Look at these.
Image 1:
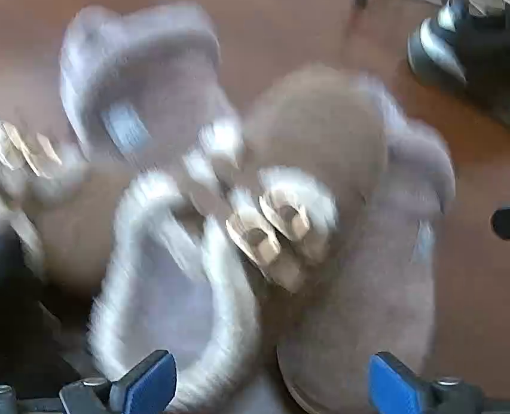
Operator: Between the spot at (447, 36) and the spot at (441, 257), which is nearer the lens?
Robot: I'd say the spot at (441, 257).
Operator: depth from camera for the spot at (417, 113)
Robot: Roughly 508 mm from the viewpoint.
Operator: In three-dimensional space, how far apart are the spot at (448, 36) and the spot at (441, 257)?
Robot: Approximately 348 mm.
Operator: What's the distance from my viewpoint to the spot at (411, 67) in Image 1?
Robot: Depth: 573 mm.
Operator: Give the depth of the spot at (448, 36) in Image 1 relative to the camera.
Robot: Estimated at 539 mm.
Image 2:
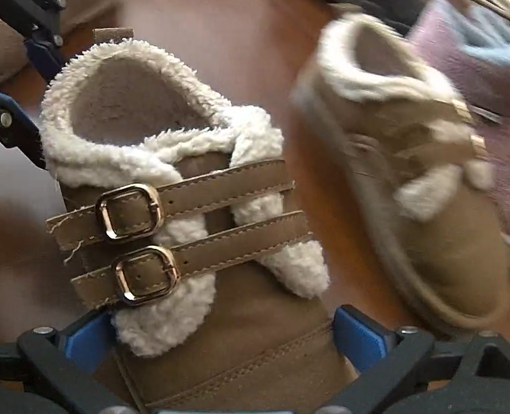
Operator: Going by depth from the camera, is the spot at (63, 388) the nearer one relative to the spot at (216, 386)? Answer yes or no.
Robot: Yes
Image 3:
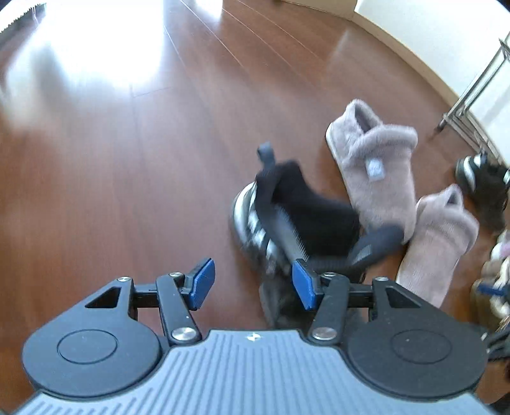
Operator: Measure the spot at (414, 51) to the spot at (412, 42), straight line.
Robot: The distance is about 51 mm.
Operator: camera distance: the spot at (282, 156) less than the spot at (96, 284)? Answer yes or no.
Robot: No
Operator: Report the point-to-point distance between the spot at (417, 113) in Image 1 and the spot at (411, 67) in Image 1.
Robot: 108 mm
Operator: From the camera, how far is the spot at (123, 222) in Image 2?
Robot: Looks like 97 mm.
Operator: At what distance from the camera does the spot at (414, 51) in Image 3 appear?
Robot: Looks like 806 mm.
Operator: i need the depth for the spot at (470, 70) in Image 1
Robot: It's 536 mm away.
